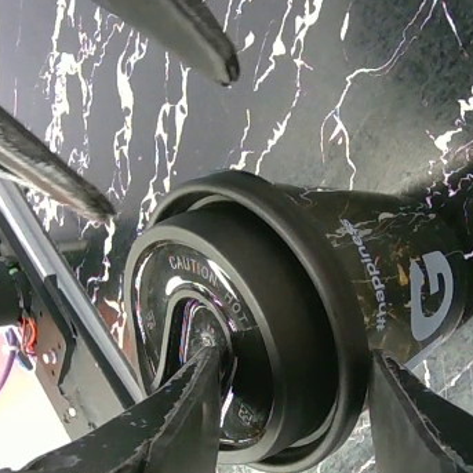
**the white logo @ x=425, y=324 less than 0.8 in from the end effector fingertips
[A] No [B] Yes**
A

